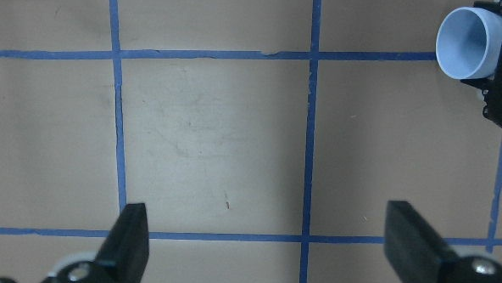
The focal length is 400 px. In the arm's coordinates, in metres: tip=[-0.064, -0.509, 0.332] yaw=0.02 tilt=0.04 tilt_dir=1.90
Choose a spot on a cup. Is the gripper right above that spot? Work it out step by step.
Cup: at (469, 40)
Going straight down, the gripper lands at: (256, 99)
Offset right in the picture ~ 0.238 m
Offset up in the picture ~ 0.066 m
Picture right, in the arm's axes = (cos(yaw), sin(yaw)) = (cos(0.02), sin(0.02)) = (1.000, 0.020)
Picture up, in the arm's axes = (-sin(yaw), cos(yaw)) = (-0.020, 1.000)
Move = offset right * picture right + offset up * picture up = 0.238 * (1.000, 0.020) + 0.066 * (-0.020, 1.000) = (0.237, 0.071) m
Target = tip + move = (-0.064, -0.509) + (0.237, 0.071) = (0.173, -0.438) m
Distance to move = sqrt(0.237**2 + 0.071**2) = 0.247 m
Lined up (within 0.02 m)? 0.247 >= 0.02, so no
